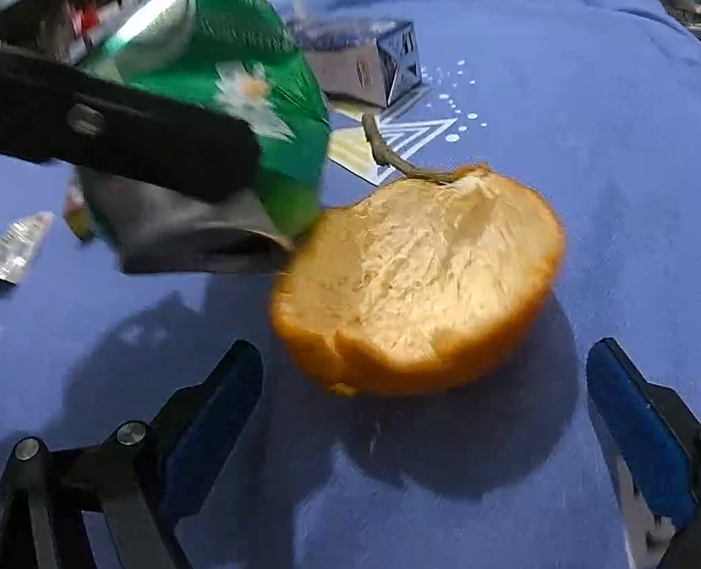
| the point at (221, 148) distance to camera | 8.5 cm |
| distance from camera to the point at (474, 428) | 11.8 cm |
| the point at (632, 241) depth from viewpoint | 13.9 cm |
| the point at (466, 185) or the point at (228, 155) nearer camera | the point at (228, 155) |
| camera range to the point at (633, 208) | 14.8 cm |
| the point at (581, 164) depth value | 17.3 cm |
